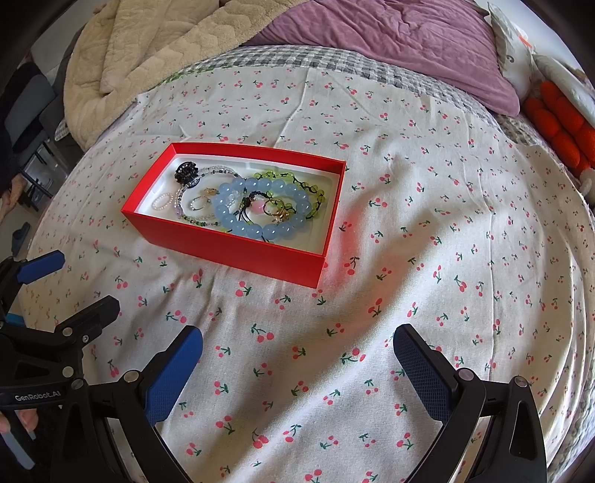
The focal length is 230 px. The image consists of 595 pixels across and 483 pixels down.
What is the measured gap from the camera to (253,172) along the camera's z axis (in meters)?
0.187

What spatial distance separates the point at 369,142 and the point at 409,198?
9.0 centimetres

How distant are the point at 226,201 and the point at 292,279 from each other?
0.081 m

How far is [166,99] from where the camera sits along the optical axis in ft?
1.058

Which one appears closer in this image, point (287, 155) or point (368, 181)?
point (287, 155)

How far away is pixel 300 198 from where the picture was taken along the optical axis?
0.171 m

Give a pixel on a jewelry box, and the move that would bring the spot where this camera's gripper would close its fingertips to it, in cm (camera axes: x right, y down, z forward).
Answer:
(238, 253), offset (-4.4, -4.2, 3.1)

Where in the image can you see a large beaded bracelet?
(260, 208)

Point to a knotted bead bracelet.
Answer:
[296, 190]

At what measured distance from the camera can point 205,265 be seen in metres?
0.191

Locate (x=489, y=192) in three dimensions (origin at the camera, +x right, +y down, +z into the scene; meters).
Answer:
(0.270, -0.097, 0.229)

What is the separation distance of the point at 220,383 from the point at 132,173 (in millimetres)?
287

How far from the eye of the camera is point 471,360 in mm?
146

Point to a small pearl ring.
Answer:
(162, 201)

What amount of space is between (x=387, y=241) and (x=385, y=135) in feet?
0.510

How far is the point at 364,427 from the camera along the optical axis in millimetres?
133

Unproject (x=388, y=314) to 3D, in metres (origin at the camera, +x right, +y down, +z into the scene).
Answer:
(0.064, 0.038, 0.152)

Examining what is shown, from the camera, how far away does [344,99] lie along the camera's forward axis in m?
0.286

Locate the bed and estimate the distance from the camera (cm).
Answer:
(409, 223), 20.6 cm

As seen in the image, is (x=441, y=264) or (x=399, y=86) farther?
(x=399, y=86)

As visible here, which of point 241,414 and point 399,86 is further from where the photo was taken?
point 399,86

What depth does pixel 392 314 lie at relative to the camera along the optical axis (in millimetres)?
153
